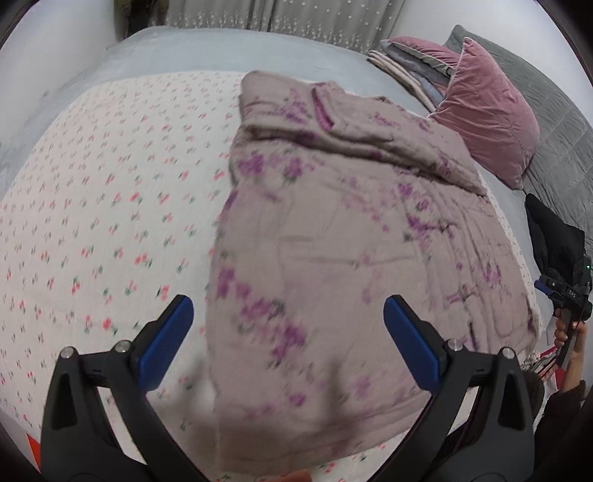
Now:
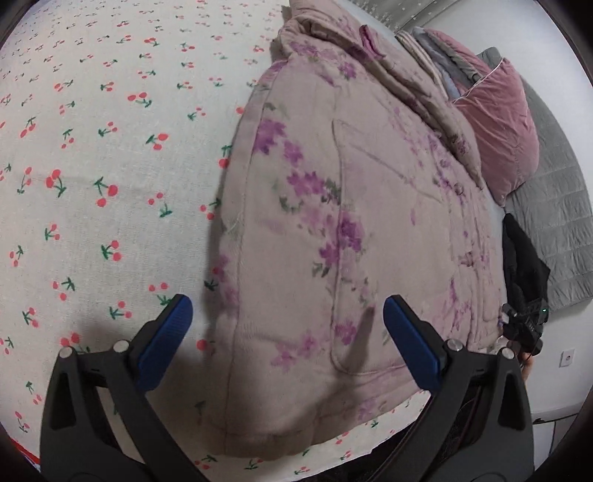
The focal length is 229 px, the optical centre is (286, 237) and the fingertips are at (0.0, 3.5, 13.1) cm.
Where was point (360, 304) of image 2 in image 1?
[307, 381]
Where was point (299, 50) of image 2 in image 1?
[246, 172]
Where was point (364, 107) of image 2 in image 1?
[312, 207]
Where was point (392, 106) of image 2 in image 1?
[346, 182]
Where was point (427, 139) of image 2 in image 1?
[396, 191]
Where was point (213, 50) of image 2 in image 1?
[182, 194]
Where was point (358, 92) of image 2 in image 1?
[304, 192]
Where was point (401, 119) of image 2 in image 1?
[359, 190]
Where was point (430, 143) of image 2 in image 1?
[402, 192]
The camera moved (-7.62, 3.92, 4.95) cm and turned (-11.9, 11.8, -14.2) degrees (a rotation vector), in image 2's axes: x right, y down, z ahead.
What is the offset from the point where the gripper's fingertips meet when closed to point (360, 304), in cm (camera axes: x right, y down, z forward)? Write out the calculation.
Same point in image 1: (307, 381)
Lens distortion: large, but it mostly cancels out here
Corrected for the turn = (307, 381) rotated by (11.9, -11.8, 14.2) degrees = (233, 319)
Disparity in x = 233 − 360 = -127 px
Pixels from centre = 233 − 286 = -53 px
Depth = (focal length × move right − pixels from centre × move ahead) / disparity = (229 × (-7.62) − (-53) × 4.95) / (-127) = (-1744.98 − (-262.35)) / (-127) = -1482.63 / (-127) = 11.7 cm
Right of the camera ≈ 4.0 cm
Down from the camera ≈ 3.7 cm
From the fingertips = (right, down, depth) − fingertips = (4.0, 3.7, 11.7) − (0.0, 3.5, 13.1) = (4.0, 0.2, -1.4) cm
Between the fingers? maybe
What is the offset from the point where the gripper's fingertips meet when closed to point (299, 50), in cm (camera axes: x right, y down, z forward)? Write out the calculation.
Same point in image 1: (246, 172)
Lens distortion: large, but it mostly cancels out here
Corrected for the turn = (246, 172) rotated by (11.9, -11.8, 14.2) degrees = (216, 96)
Disparity in x = 216 − 299 = -83 px
Pixels from centre = 216 − 286 = -70 px
Depth = (focal length × move right − pixels from centre × move ahead) / disparity = (229 × (-7.62) − (-70) × 4.95) / (-83) = (-1744.98 − (-346.5)) / (-83) = -1398.48 / (-83) = 16.8 cm
Right of the camera ≈ 1.3 cm
Down from the camera ≈ -18.2 cm
From the fingertips = (right, down, depth) − fingertips = (1.3, -18.2, 16.8) − (0.0, 3.5, 13.1) = (1.3, -21.7, 3.7) cm
Between the fingers? no
